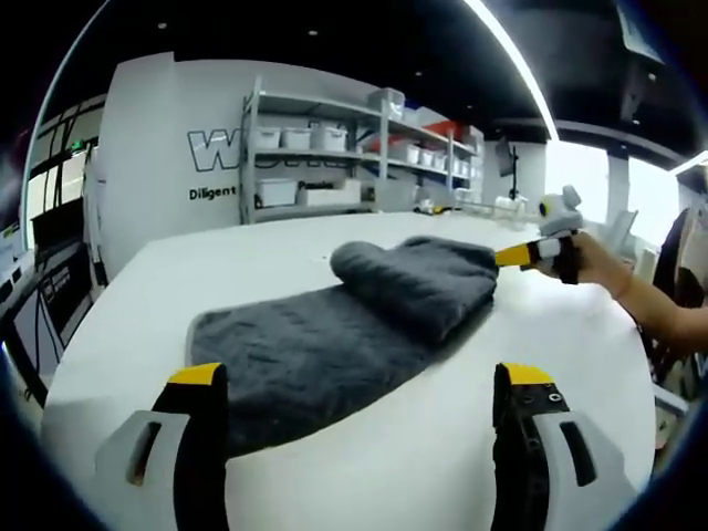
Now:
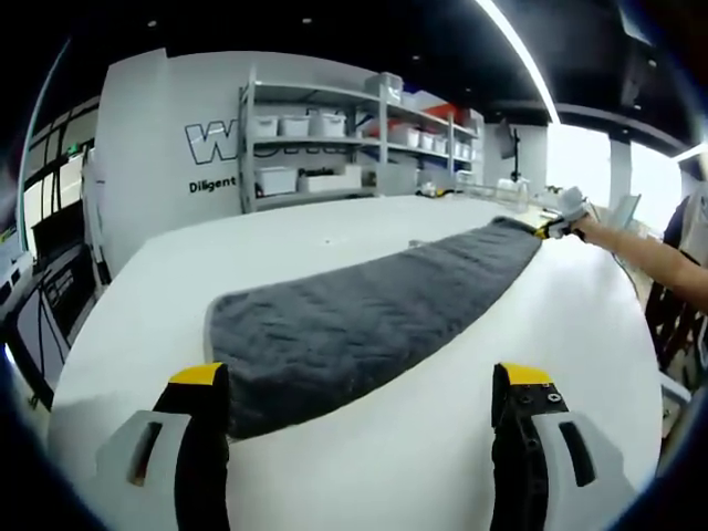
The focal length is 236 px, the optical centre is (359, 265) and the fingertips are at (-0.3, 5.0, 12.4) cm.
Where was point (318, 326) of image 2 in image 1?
[299, 348]
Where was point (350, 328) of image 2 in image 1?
[330, 349]
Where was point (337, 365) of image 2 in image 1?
[317, 388]
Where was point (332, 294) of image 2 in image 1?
[314, 315]
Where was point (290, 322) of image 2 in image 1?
[272, 343]
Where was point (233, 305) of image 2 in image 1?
[215, 323]
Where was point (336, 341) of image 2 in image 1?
[316, 363]
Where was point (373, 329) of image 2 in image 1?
[353, 351]
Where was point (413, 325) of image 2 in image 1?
[394, 348]
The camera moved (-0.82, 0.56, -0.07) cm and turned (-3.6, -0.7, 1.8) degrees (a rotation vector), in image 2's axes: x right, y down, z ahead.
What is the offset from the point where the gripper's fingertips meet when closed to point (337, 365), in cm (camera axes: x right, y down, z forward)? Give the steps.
In image 1: (317, 388)
Lens distortion: too large to triangulate
Depth by eye ≈ 14.8 cm
Right of the camera ≈ -1.4 cm
Down from the camera ≈ 6.7 cm
From the fingertips = (right, down, depth) − fingertips = (-1.4, 6.7, 14.8) − (-0.3, 5.0, 12.4) = (-1.1, 1.7, 2.4) cm
If I closed now, would that point be between the fingertips? no
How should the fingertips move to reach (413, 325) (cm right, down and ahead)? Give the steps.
In image 1: (394, 348)
Lens distortion: too large to triangulate
Depth by eye ≈ 19.5 cm
Right of the camera ≈ 4.7 cm
Down from the camera ≈ 5.2 cm
From the fingertips = (right, down, depth) − fingertips = (4.7, 5.2, 19.5) − (-0.3, 5.0, 12.4) = (5.0, 0.2, 7.1) cm
If I closed now, would that point be between the fingertips? no
